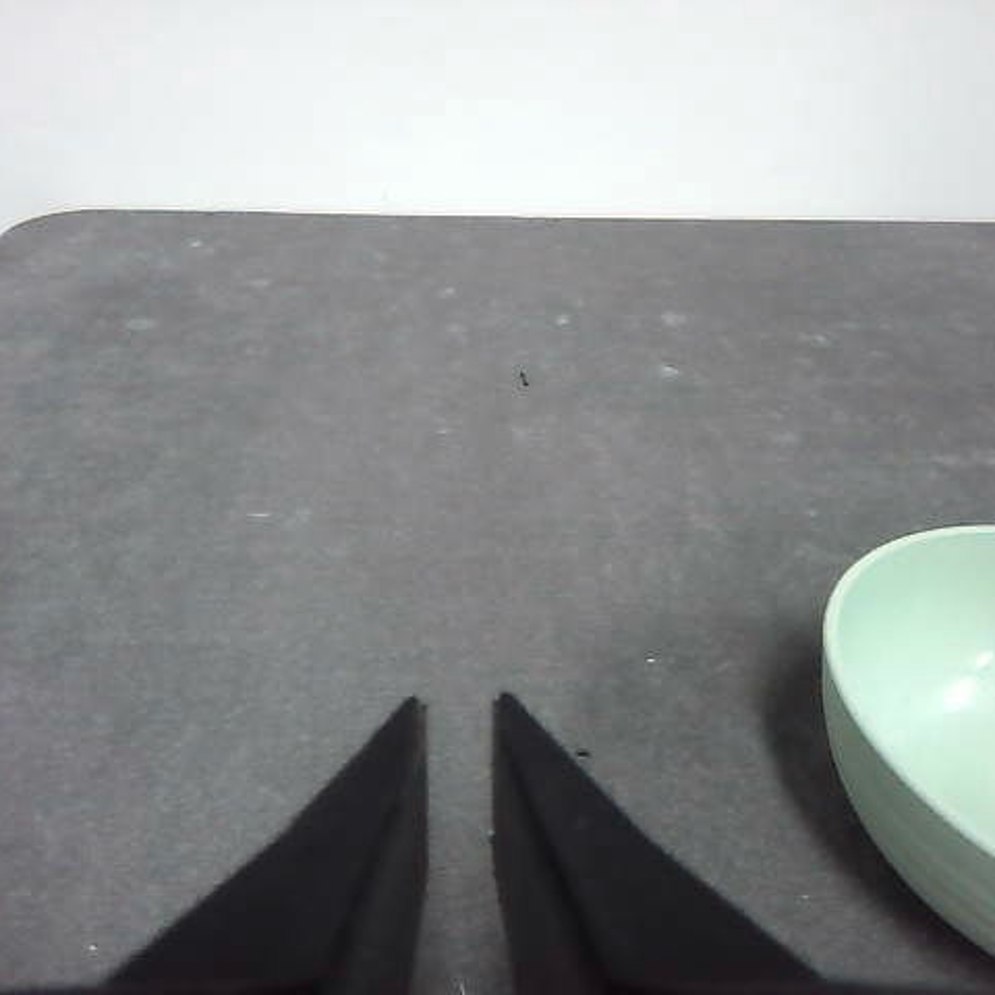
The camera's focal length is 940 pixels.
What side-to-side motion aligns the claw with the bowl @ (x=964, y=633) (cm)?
right 14.6

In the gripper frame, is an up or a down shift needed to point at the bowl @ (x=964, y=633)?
down

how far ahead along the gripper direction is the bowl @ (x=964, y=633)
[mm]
141

